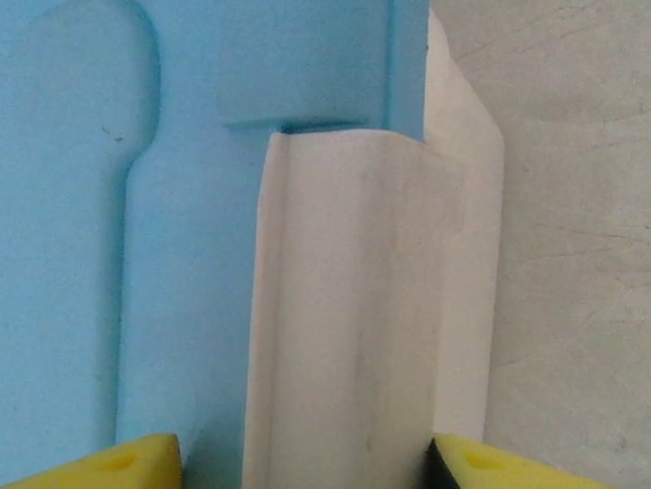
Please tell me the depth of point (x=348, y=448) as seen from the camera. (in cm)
7.3 cm
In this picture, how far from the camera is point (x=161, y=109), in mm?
96 mm
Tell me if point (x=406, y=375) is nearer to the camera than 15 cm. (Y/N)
Y
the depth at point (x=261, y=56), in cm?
8.2 cm
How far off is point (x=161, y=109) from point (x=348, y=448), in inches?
2.6 in
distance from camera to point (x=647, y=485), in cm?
20.5 cm
